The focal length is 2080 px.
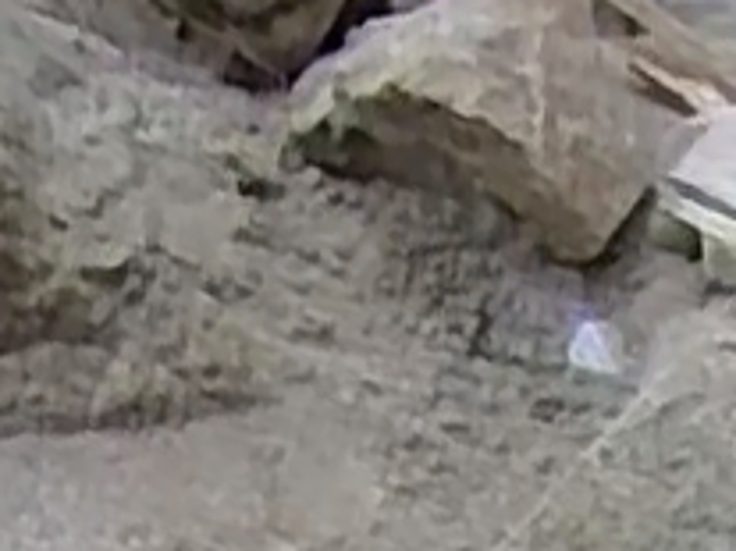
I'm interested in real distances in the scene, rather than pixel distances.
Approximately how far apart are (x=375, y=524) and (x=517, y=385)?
168mm

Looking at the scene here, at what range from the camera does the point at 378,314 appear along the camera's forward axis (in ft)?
4.13

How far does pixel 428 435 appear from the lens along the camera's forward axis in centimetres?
119.9

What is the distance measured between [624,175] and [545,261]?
2.88 inches

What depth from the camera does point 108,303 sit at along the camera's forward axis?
114.7 cm

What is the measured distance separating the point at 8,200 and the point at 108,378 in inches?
4.27

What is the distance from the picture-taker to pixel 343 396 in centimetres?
119.5

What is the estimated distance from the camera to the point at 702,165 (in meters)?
1.31

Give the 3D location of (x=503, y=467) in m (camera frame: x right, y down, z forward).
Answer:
(0.077, 0.109, 1.191)

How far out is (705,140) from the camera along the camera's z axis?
1.32 m

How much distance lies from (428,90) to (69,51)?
23.9cm

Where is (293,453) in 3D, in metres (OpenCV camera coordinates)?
(-0.039, 0.096, 1.161)

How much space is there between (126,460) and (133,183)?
16.8 cm

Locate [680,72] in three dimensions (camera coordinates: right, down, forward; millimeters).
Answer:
(214, -139, 1416)

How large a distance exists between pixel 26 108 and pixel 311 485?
0.886 feet

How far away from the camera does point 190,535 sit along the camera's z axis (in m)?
1.13

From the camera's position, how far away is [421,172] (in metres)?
1.29

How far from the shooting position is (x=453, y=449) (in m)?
1.19
